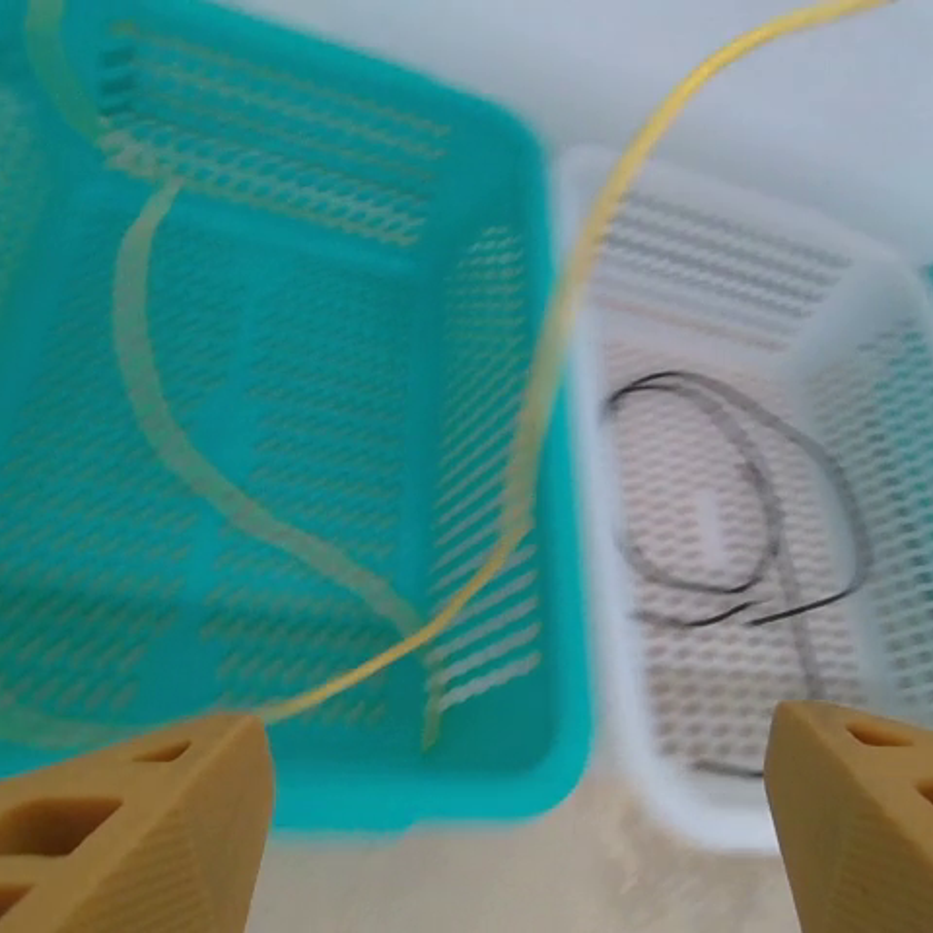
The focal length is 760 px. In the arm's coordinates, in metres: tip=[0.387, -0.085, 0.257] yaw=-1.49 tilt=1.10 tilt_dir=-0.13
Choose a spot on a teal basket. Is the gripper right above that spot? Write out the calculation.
Teal basket: pixel (346, 290)
Spot straight below the gripper: (264, 892)
Offset right in the image ≈ -0.010 m (as if seen from straight overhead; perspective puts the point's pixel right of the landing spot)
Offset up in the image ≈ 0.299 m
Image right, in the arm's axes = (cos(yaw), sin(yaw)) = (cos(-1.49), sin(-1.49)) = (0.081, -0.997)
Image up, in the arm's axes = (-sin(yaw), cos(yaw)) = (0.997, 0.081)
Move = offset right × image right + offset up × image up = -0.010 × (0.081, -0.997) + 0.299 × (0.997, 0.081) = (0.297, 0.034) m
New position = tip + move = (0.387, -0.085) + (0.297, 0.034) = (0.684, -0.051) m
Distance to move = √(0.297² + 0.034²) = 0.299 m
Lined up (within 0.02 m)? 0.299 ≥ 0.02, so no
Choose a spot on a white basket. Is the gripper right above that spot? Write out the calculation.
White basket: pixel (727, 282)
Spot straight below the gripper: (264, 892)
Offset right in the image ≈ 0.219 m
Offset up in the image ≈ 0.345 m
Image right, in the arm's axes = (cos(yaw), sin(yaw)) = (cos(-1.49), sin(-1.49)) = (0.081, -0.997)
Image up, in the arm's axes = (-sin(yaw), cos(yaw)) = (0.997, 0.081)
Move = offset right × image right + offset up × image up = 0.219 × (0.081, -0.997) + 0.345 × (0.997, 0.081) = (0.362, -0.190) m
New position = tip + move = (0.387, -0.085) + (0.362, -0.190) = (0.749, -0.275) m
Distance to move = √(0.362² + (-0.190)²) = 0.409 m
Lined up (within 0.02 m)? 0.409 ≥ 0.02, so no
